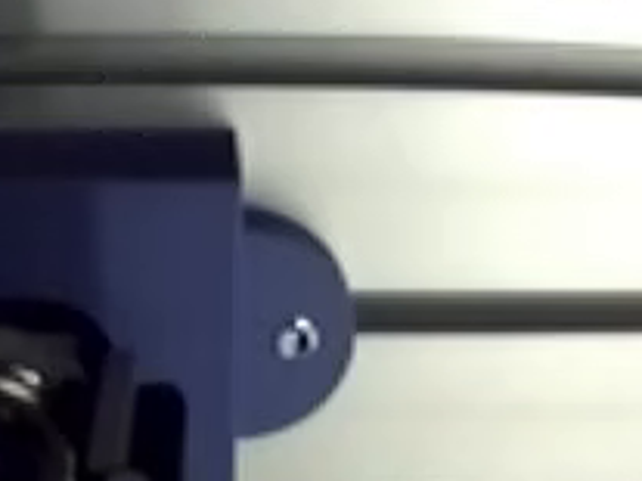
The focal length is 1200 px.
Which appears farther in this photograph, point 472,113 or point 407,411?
point 407,411

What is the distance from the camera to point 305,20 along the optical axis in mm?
206

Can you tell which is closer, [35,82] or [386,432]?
[35,82]

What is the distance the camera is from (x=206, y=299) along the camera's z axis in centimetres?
19.9

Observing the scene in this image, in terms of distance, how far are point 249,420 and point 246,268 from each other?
0.031m

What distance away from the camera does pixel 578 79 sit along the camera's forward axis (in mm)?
221

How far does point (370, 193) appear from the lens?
22.1 cm

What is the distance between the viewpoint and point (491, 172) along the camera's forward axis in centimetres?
22.2

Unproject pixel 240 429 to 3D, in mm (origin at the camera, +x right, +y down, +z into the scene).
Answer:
(-15, 36, 226)

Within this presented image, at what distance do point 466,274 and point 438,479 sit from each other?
48 millimetres

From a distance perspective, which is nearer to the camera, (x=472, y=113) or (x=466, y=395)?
(x=472, y=113)

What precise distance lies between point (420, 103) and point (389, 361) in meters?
0.054

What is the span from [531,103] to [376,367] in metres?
0.061

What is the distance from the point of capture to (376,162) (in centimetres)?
21.9

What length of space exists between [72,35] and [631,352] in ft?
0.421

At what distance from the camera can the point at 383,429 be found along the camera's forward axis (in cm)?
24.3

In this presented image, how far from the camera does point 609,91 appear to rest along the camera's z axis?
22.0 cm

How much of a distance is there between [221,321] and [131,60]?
50 millimetres

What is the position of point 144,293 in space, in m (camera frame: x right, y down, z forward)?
(-0.030, 0.009, 0.198)

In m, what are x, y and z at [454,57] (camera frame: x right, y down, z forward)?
(0.025, -0.034, 0.217)

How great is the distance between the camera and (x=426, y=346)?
9.27 inches
